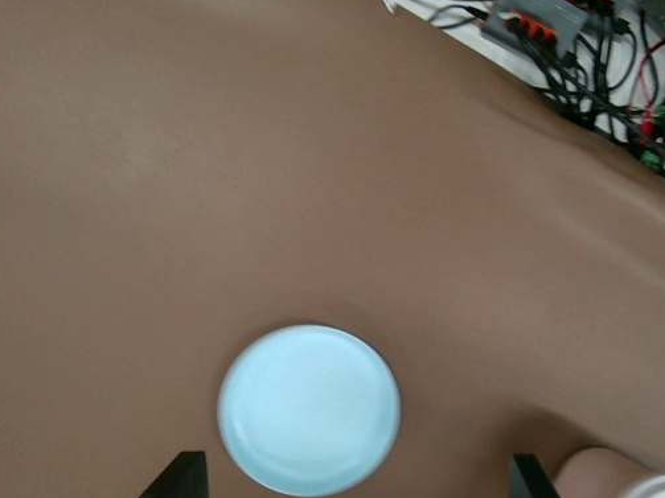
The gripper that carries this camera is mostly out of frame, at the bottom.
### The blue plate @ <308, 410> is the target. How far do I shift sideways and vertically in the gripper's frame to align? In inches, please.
3.1 to the left, 4.1 down

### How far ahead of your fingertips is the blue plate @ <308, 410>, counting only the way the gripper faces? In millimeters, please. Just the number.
384

